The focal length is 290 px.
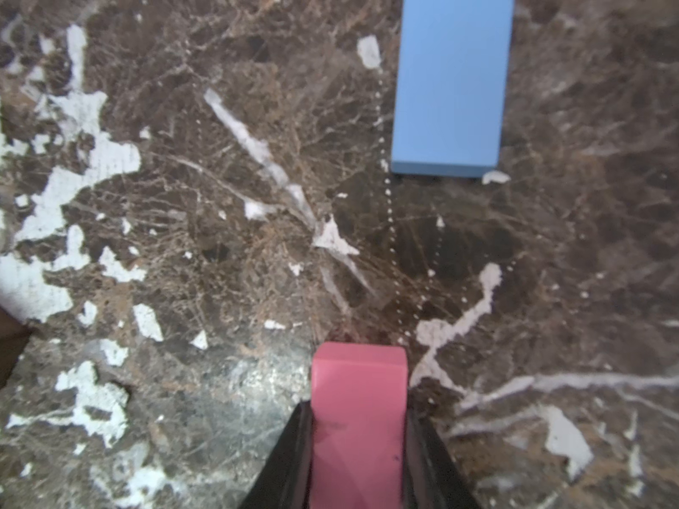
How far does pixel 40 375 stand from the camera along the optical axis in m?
0.124

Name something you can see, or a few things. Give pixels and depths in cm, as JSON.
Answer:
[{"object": "pink block", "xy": [359, 388], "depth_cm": 8.4}, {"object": "light blue block", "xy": [450, 88], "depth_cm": 7.6}]

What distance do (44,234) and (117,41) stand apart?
75 millimetres

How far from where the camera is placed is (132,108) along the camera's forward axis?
0.359 feet

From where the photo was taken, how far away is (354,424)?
0.280 feet

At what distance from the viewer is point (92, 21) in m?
0.110

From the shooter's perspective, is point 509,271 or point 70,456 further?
point 70,456

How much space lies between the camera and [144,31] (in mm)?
107

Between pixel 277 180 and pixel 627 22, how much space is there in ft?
0.380

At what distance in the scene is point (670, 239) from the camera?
8.0 centimetres

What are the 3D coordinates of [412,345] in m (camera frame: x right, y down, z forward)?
(0.025, 0.029, 0.096)

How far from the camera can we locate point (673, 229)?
8.0 cm

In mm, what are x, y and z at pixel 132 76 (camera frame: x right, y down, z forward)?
(-75, -61, 109)

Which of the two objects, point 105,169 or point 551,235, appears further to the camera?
point 105,169

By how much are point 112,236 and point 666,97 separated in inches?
7.46

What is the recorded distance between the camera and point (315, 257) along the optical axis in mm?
100

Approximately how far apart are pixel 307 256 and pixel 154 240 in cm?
5.9
